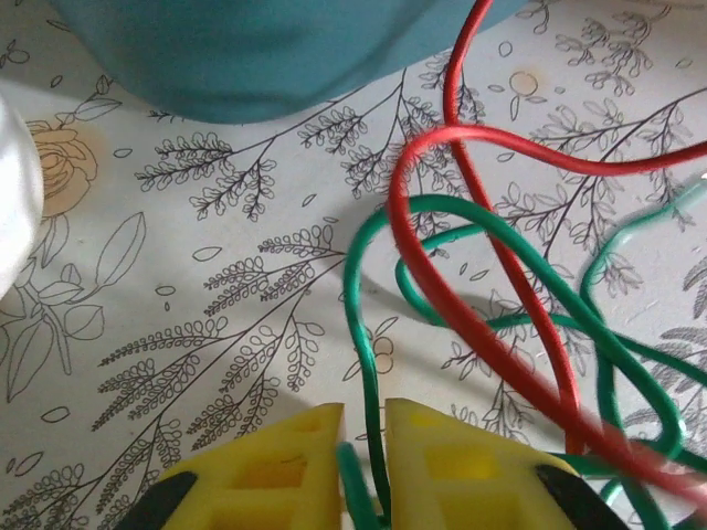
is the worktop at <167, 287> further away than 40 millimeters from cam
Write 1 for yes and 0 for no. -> 1
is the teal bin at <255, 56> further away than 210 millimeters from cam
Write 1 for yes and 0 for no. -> 0
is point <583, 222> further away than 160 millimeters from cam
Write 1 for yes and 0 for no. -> 0
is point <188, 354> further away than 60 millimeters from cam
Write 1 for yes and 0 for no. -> 1
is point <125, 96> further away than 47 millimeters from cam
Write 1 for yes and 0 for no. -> 1
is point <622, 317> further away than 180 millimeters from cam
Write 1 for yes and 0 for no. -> 0
